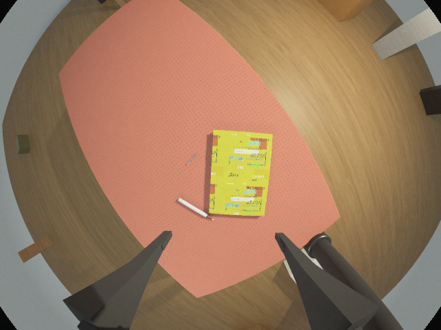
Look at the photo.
### What's the range from the camera to the pen at pixel x=194, y=208?
~41.3 centimeters

### What's the range from the camera to the book at pixel x=240, y=173?
~39.2 centimeters

### What's the range from the camera to the surface at x=130, y=206?
~43.3 centimeters

### What's the range from the camera to the surface at x=278, y=138?
~39.2 centimeters

### What's the range from the camera to the surface at x=235, y=316?
~137.5 centimeters

